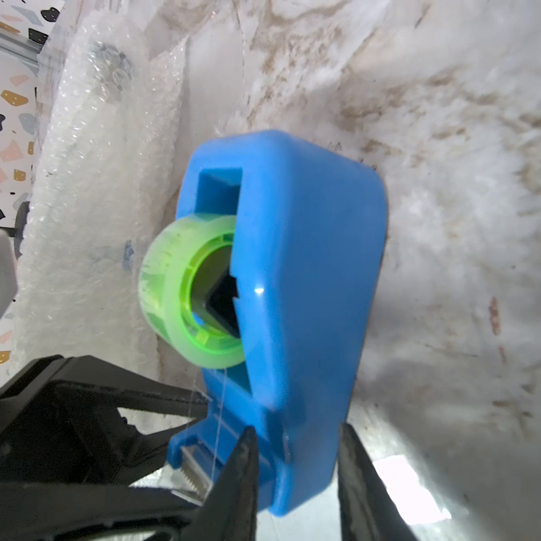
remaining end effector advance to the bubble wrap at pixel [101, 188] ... 12.9 cm
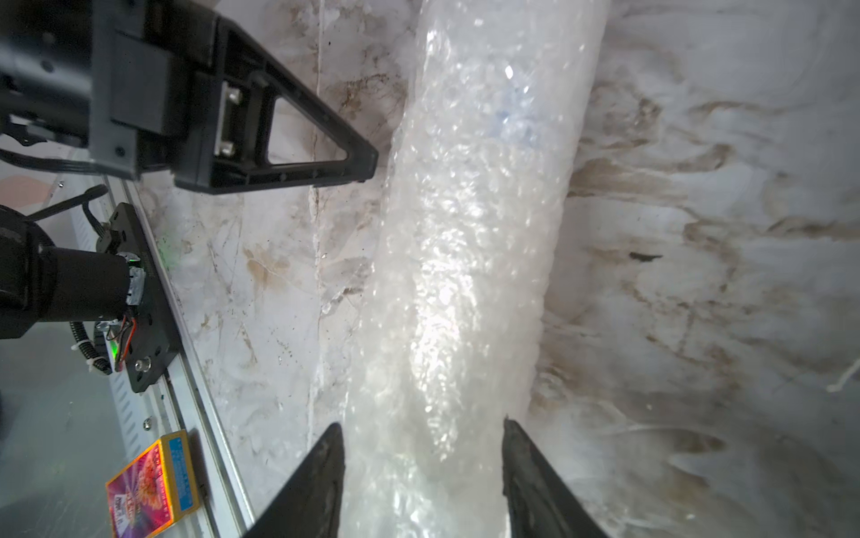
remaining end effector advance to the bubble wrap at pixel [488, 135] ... 6.6 cm
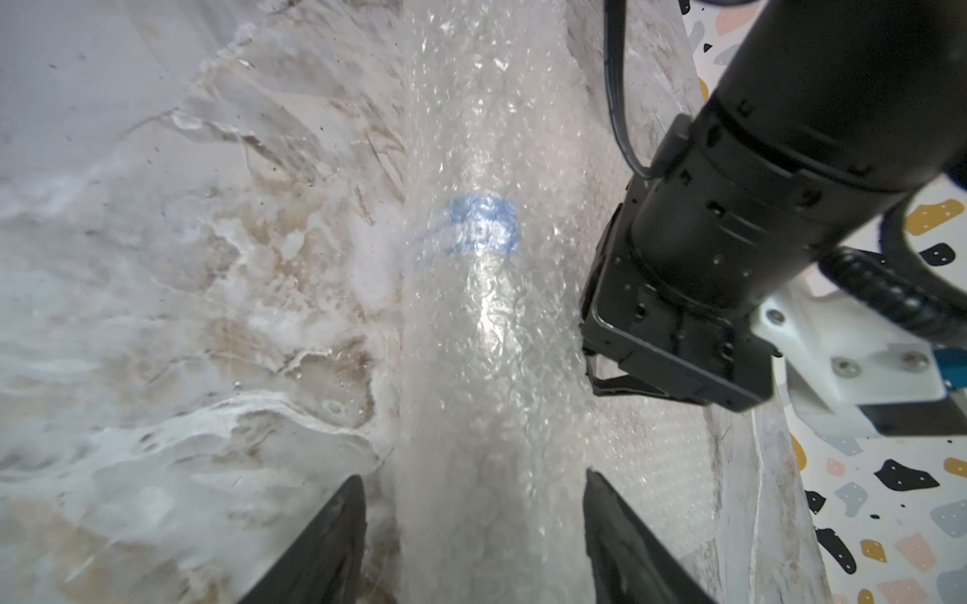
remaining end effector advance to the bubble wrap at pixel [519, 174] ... 9.8 cm
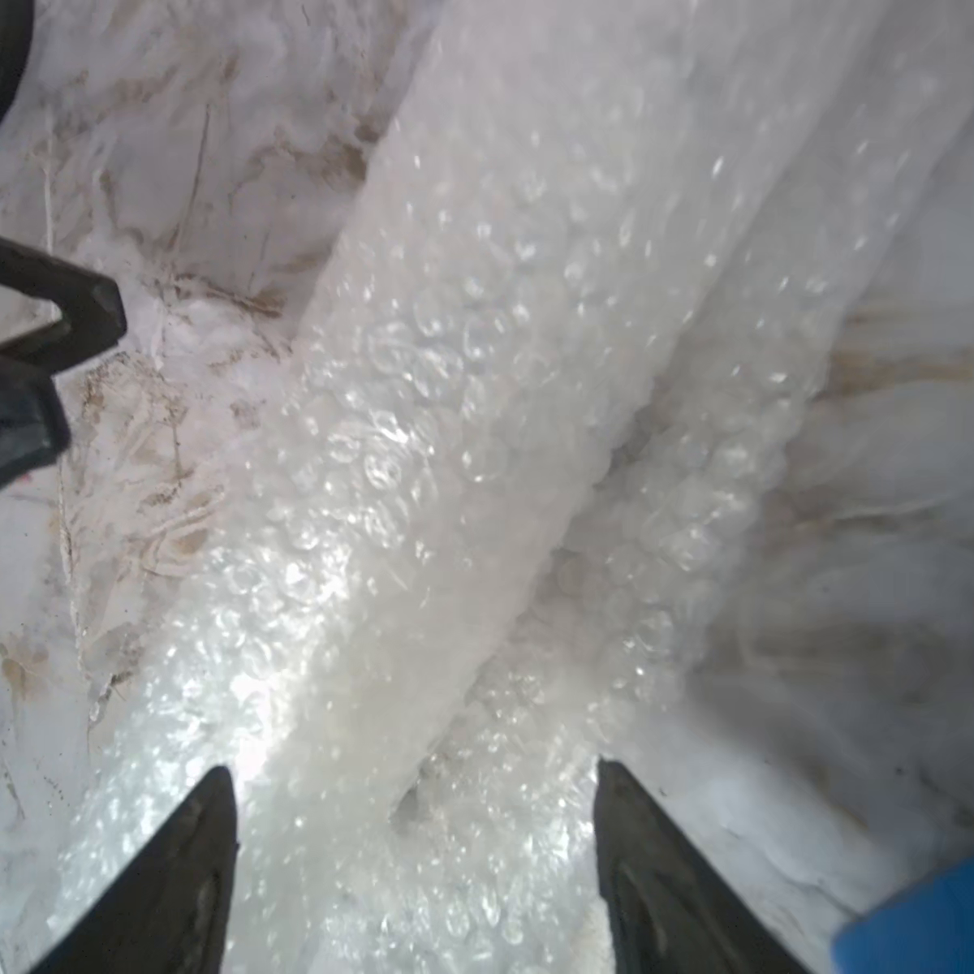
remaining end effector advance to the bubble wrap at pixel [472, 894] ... 2.7 cm
